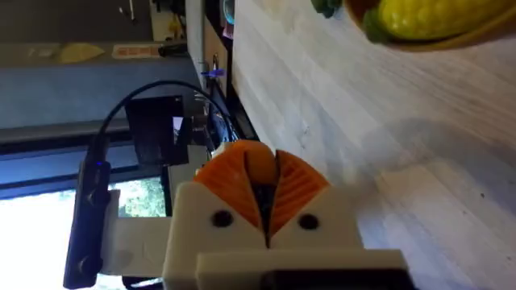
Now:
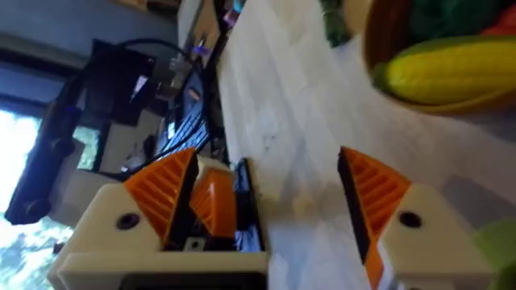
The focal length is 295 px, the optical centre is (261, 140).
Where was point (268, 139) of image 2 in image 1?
[302, 137]
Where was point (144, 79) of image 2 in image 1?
[179, 119]
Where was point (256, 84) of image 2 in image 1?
[271, 85]
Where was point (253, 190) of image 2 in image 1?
hidden
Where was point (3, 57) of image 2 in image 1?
[63, 146]
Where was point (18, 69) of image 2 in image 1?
[77, 151]
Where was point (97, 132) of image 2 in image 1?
[158, 179]
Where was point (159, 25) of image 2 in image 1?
[175, 65]
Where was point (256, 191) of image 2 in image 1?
hidden
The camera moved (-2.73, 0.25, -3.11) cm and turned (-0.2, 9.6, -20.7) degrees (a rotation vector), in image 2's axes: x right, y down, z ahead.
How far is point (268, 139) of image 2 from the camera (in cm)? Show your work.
Match in image 1: (302, 137)
Lens distortion: small
Without the rotation = (302, 137) rotated by (0.2, -9.6, 20.7) degrees = (252, 142)
Shift in x = 252 - 268 = -16 px
Pixels from centre = 252 - 261 = -9 px
Depth = (focal length * move right - pixels from centre * move ahead) / shift = (295 * (-2.73) - (-9) * (-3.11)) / (-16) = (-805.35 - 27.99) / (-16) = -833.34 / (-16) = 52.1 cm
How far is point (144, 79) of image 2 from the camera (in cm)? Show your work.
Match in image 1: (179, 119)
Lens distortion: small
Without the rotation = (179, 119) rotated by (0.2, -9.6, 20.7) degrees = (138, 78)
Shift in x = 138 - 144 = -6 px, too small to triangulate
Depth by eye: about 185.3 cm
